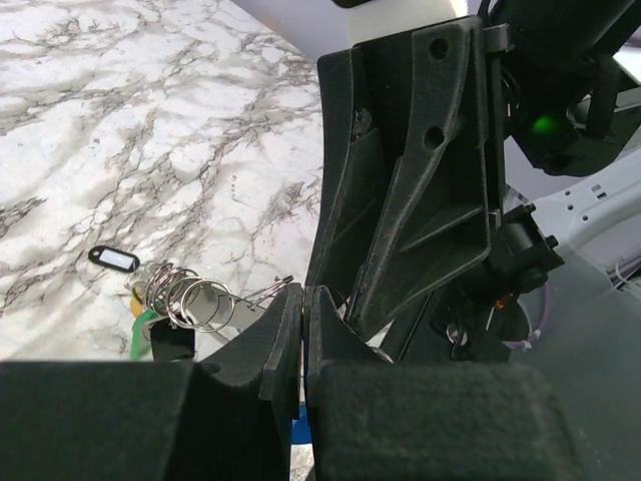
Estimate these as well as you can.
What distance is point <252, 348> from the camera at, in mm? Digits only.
87
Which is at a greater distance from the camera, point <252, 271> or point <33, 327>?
point <252, 271>
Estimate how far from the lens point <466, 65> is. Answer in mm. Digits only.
143
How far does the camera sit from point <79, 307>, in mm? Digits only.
358
